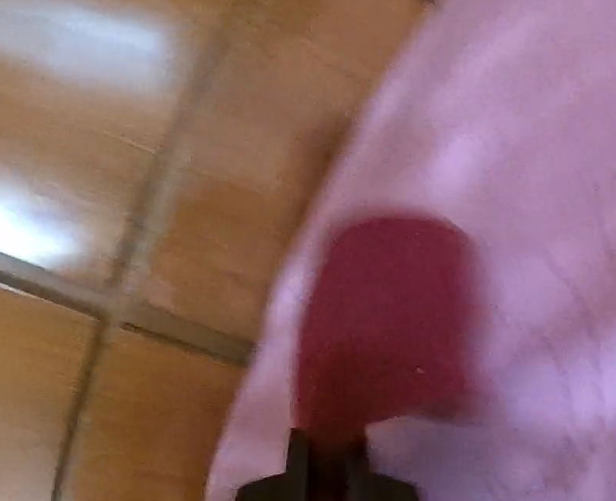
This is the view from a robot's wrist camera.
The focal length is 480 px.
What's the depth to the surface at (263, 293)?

about 0.437 m

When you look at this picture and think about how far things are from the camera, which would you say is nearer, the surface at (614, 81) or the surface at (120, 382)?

the surface at (614, 81)

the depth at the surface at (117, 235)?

about 0.379 m

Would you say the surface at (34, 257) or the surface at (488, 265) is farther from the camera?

the surface at (34, 257)

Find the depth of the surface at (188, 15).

about 0.352 m

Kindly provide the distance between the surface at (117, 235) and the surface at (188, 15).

about 0.190 m

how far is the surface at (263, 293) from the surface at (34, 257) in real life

about 0.207 m

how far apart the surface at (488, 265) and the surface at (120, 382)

about 0.346 m

